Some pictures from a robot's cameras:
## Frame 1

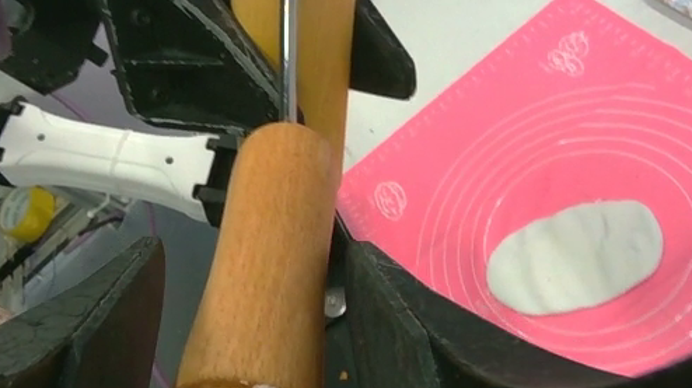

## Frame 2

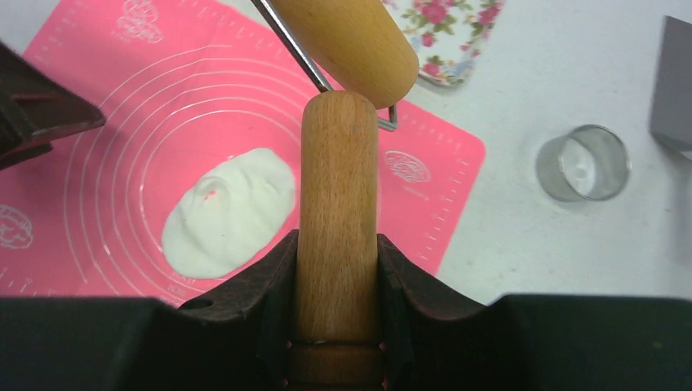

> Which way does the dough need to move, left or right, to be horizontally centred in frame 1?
left
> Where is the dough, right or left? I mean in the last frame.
left
